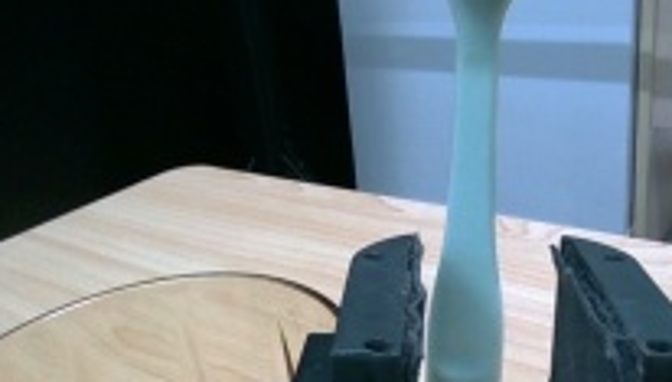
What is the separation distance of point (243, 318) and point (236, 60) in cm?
144.1

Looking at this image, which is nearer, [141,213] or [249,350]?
[249,350]

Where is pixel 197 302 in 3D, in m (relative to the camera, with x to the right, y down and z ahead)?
(-0.030, 0.024, 0.157)

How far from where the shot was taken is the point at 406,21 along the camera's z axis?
63.68 inches

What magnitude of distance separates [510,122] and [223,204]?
114.4cm

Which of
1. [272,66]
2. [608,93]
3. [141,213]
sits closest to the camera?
[141,213]

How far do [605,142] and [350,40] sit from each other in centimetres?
65.8

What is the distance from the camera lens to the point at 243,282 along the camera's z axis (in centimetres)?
15.3

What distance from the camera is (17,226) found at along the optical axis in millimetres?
1408

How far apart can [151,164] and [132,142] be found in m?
0.069

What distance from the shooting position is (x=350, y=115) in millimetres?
1808

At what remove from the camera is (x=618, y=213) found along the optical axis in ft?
4.728

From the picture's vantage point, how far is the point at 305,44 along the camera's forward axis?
1.623 meters

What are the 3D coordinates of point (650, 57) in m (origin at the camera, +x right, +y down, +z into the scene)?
(0.602, -0.257, 1.317)

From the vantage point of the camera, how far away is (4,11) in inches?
52.37

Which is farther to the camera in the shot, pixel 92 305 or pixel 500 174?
pixel 500 174

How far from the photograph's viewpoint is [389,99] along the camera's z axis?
1720 millimetres

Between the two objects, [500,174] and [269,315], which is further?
[500,174]

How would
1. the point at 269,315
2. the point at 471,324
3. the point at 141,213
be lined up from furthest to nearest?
the point at 141,213 > the point at 269,315 > the point at 471,324

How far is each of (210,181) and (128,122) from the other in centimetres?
105.4

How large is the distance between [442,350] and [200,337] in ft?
0.274

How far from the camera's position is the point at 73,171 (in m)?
1.463

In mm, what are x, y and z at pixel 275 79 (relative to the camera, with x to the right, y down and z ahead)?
(-123, -233, 1569)
